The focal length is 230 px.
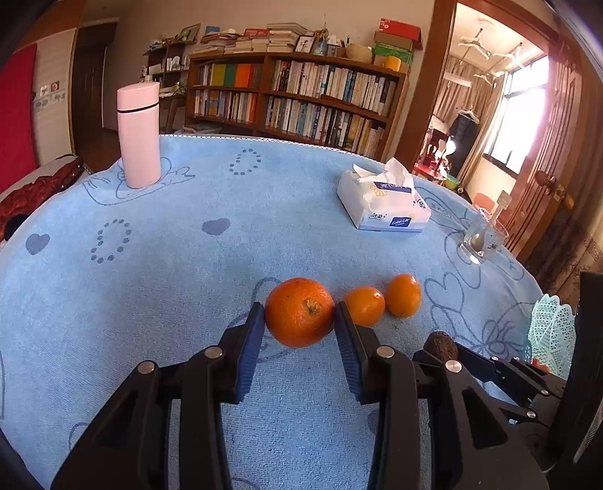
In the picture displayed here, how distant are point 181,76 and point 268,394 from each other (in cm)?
264.0

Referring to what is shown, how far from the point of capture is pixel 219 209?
27.3 centimetres

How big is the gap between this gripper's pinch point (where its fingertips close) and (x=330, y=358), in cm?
6.9

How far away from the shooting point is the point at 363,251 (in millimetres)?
268

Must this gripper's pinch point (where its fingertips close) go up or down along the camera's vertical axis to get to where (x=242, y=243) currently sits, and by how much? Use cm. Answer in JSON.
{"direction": "up", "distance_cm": 4.0}

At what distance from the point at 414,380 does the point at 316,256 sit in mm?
191

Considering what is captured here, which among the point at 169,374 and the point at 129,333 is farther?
the point at 129,333

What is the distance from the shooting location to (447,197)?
0.43 metres

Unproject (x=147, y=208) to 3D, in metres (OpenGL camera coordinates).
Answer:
(-0.190, 0.050, -0.244)

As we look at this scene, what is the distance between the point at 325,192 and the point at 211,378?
0.32m

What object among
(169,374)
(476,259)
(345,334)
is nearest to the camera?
(169,374)

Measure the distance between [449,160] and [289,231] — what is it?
467.3cm

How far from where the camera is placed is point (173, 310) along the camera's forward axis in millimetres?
167

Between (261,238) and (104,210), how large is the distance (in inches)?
8.46

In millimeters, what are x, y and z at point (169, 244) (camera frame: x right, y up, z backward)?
(-134, 5, -213)

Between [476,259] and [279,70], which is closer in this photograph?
[476,259]

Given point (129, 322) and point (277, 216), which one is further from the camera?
point (277, 216)

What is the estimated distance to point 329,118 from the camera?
3.789ft

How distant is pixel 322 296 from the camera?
4.61 inches

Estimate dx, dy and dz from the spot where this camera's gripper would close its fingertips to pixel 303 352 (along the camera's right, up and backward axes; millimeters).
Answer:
(4, -46, -38)

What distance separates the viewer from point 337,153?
1.363 feet

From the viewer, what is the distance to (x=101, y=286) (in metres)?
0.15

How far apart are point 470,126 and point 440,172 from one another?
1.74 metres

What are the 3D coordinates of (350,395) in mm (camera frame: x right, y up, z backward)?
(39, -111, -147)

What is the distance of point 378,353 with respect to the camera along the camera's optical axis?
2.94 inches

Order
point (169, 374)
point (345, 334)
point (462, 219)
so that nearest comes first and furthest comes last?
1. point (169, 374)
2. point (345, 334)
3. point (462, 219)

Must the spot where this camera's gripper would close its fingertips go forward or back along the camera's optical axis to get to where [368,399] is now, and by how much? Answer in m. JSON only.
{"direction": "back", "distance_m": 0.067}
